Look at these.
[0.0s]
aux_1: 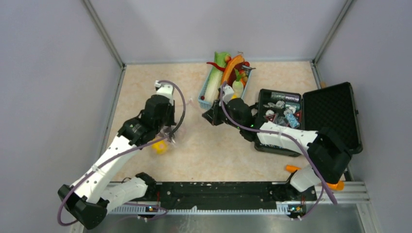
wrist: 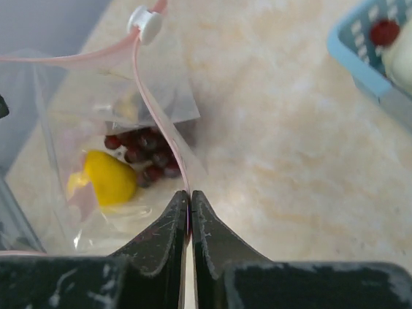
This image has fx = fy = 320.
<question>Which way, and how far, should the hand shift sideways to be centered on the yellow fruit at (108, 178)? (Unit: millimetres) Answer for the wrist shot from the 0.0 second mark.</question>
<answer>Best guess: 101 millimetres to the left.</answer>
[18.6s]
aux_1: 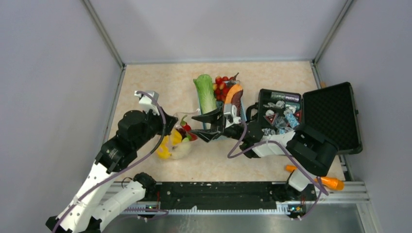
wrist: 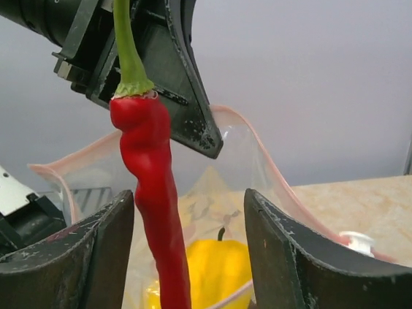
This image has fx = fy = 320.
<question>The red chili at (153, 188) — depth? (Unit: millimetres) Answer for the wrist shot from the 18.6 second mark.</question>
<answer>About 133 millimetres from the camera.</answer>
